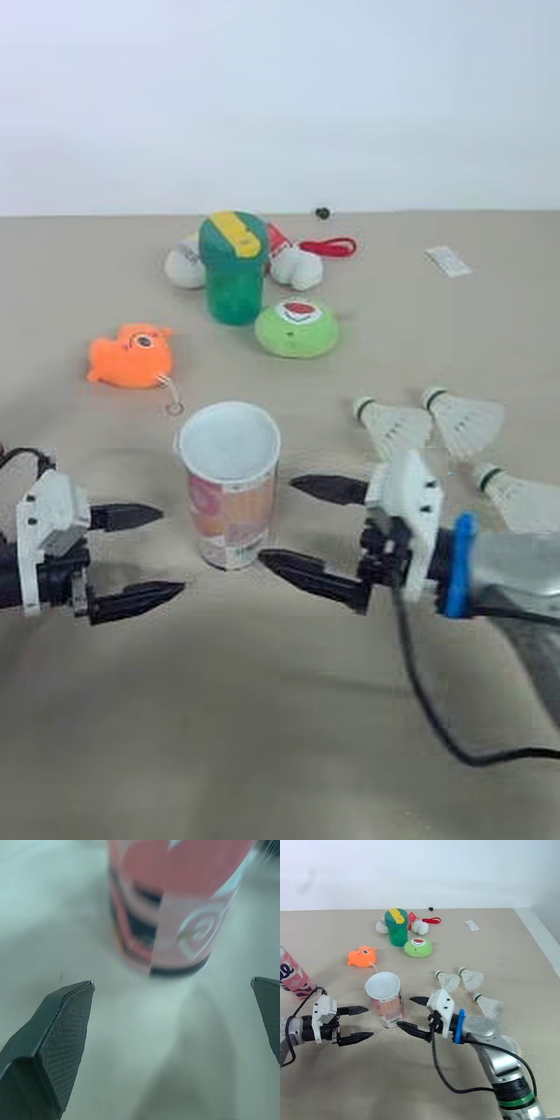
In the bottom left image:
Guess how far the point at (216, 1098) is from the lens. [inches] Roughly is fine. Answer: Somewhere near 4 inches.
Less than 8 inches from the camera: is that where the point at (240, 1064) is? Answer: Yes
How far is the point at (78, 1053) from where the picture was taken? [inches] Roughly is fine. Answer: Estimated at 3 inches.
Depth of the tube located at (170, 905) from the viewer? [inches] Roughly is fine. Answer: Roughly 4 inches from the viewpoint.
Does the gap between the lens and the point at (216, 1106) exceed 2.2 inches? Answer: Yes
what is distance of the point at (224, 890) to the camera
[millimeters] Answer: Approximately 96 millimeters.
